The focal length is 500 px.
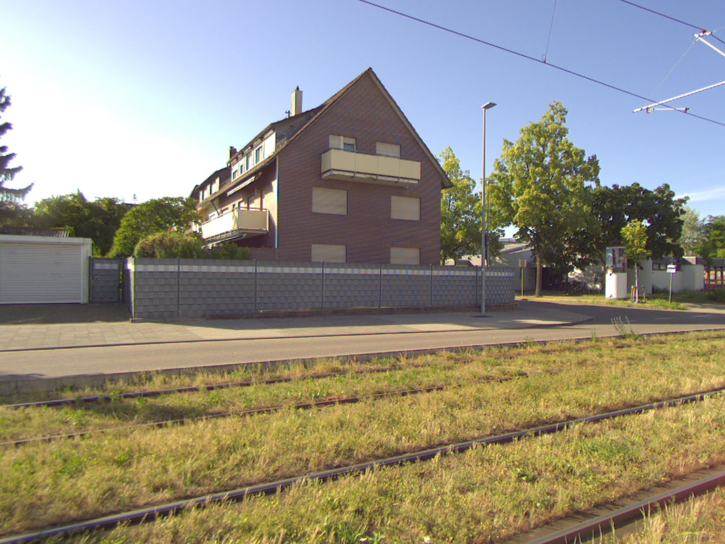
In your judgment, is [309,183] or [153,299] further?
[309,183]

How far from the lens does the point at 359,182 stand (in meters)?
26.3

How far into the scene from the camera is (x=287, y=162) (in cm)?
2445

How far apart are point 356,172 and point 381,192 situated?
2.49 meters

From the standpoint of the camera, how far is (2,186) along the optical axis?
103 ft

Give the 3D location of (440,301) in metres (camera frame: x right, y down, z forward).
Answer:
(3.28, 1.18, 21.08)

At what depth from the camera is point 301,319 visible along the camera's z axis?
16.2 meters

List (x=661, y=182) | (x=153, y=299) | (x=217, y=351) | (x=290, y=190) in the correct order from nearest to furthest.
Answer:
1. (x=217, y=351)
2. (x=153, y=299)
3. (x=290, y=190)
4. (x=661, y=182)

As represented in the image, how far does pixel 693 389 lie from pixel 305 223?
19.8 meters

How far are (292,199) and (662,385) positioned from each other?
65.0ft

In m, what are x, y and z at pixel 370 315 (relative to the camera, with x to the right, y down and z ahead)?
(0.29, 1.50, 17.95)

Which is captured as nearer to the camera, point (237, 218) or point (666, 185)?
point (237, 218)

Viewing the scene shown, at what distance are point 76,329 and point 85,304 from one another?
17.5 ft

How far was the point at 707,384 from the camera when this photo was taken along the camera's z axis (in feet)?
24.1

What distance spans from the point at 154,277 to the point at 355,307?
23.6 ft

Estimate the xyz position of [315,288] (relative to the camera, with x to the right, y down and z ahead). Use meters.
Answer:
(-1.73, 0.57, 18.16)

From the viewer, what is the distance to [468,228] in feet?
153

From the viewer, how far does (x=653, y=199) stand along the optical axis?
39.1 m

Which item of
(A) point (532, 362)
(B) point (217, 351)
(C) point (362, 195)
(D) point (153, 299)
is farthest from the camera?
(C) point (362, 195)

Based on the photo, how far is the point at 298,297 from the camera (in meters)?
17.9

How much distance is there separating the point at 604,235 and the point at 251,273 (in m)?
31.6

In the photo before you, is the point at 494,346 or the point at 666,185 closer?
the point at 494,346

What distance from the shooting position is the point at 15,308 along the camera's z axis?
15.9 metres
